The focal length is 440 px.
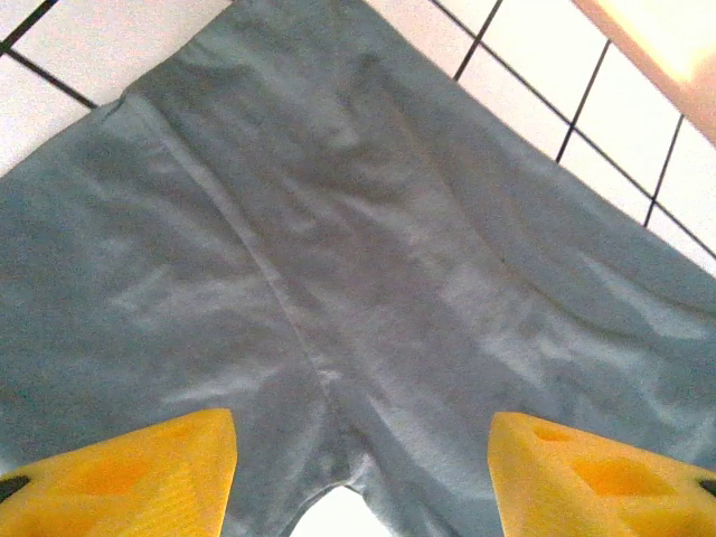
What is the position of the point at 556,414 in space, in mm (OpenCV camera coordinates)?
(137, 98, 300)

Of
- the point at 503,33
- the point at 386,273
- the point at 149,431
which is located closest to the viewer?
the point at 149,431

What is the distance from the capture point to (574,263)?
32.3 centimetres

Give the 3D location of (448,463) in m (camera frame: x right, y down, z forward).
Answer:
(0.056, 0.116, 0.265)

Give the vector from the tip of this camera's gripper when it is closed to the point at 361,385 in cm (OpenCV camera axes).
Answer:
(0.2, 3.1, 15.8)

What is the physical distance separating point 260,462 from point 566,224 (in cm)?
26.3

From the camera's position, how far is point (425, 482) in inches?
10.19

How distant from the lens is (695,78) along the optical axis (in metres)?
0.377

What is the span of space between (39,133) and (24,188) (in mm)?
28

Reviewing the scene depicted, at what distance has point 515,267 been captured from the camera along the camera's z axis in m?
0.302

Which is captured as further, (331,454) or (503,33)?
(503,33)

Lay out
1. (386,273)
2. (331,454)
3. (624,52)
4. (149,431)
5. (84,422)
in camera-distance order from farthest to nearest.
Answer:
(624,52)
(386,273)
(331,454)
(84,422)
(149,431)

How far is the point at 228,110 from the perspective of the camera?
242 millimetres

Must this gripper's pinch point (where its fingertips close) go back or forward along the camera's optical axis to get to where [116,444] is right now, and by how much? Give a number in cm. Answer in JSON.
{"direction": "back", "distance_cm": 2.0}

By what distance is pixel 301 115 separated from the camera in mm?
258

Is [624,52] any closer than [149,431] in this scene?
No

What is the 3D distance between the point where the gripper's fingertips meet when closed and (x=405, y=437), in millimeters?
178

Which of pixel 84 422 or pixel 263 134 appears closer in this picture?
pixel 84 422

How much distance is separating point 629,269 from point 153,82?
1.160 feet

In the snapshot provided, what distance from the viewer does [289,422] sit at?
23.4 cm

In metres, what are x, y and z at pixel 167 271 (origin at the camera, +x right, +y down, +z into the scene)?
(-0.095, 0.000, 0.221)

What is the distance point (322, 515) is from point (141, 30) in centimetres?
27.4

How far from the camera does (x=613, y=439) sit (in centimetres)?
31.7

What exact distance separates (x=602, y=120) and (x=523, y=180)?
10.5 cm

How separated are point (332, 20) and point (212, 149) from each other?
0.116 metres

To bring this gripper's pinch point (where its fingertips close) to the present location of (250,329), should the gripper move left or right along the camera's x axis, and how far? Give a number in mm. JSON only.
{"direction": "left", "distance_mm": 57}

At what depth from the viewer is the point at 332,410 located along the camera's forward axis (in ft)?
0.799
